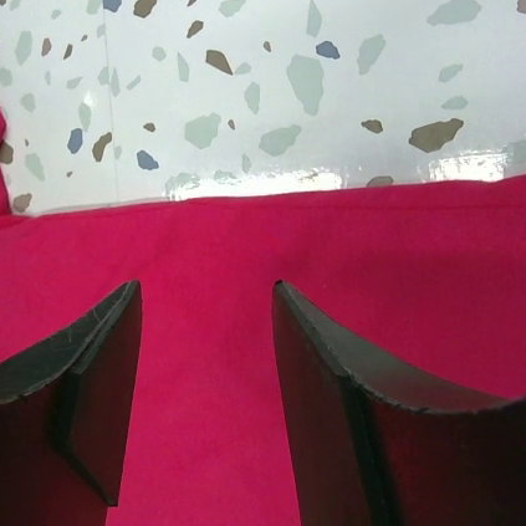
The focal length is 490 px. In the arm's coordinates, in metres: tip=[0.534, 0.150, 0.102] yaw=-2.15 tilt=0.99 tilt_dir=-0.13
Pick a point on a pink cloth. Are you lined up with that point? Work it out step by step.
Pink cloth: pixel (469, 277)
Where the gripper would land if lowered straight down: (306, 271)
Error right in the image ≈ 0.064 m
Error up in the image ≈ 0.001 m
Image right, in the arm's axes = (cos(yaw), sin(yaw)) = (cos(-2.15), sin(-2.15)) = (-0.547, -0.837)
Image up, in the arm's axes = (-sin(yaw), cos(yaw)) = (0.837, -0.547)
Move = error right × image right + error up × image up = 0.064 × (-0.547, -0.837) + 0.001 × (0.837, -0.547) = (-0.034, -0.054) m
Goal = tip + move = (0.534, 0.150) + (-0.034, -0.054) = (0.500, 0.096) m
Distance to move = √((-0.034)² + (-0.054)²) = 0.064 m
Lined up (within 0.02 m)? 0.064 ≥ 0.02, so no
